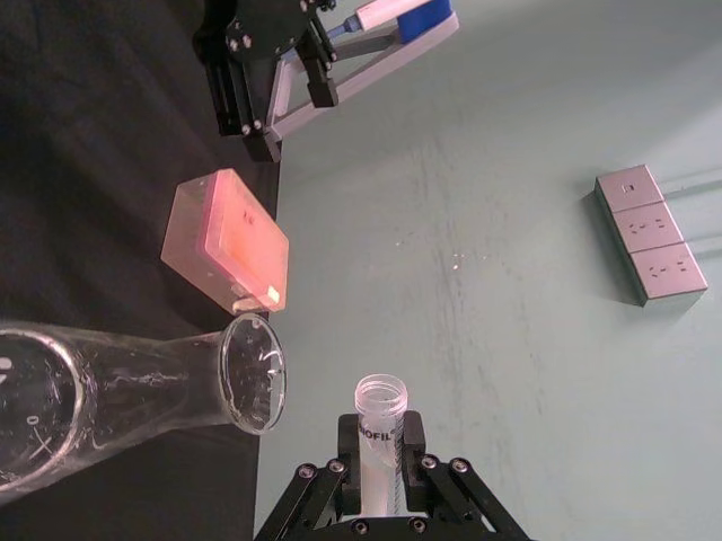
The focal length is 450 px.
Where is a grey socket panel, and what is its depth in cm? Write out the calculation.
Position in the image: (642, 233)
Edge pixels: (619, 249), (675, 226)
Size in pixels = √((675 − 619)² + (249 − 226)²) = 61 px
True size ≈ 9.5 cm
Depth = focal length × true size / size in pixels = 450 × 9.5 / 61 = 70.1 cm
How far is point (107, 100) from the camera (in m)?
0.327
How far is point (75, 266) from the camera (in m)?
0.277
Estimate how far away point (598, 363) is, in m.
0.695
